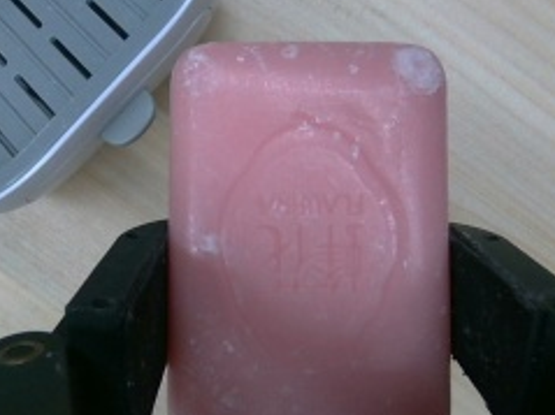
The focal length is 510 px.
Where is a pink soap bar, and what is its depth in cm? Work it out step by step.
Location: (312, 284)
Edge pixels: (170, 248), (447, 248)
Apparent span = 447 - 170 = 277 px
Real span: about 4.8 cm
Distance = focal length * real span / apparent span = 510 * 4.8 / 277 = 8.8 cm
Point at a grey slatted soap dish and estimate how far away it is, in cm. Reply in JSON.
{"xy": [1, 59], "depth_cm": 16.3}
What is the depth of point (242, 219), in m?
0.087
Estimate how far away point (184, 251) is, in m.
0.088
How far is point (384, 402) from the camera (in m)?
0.086
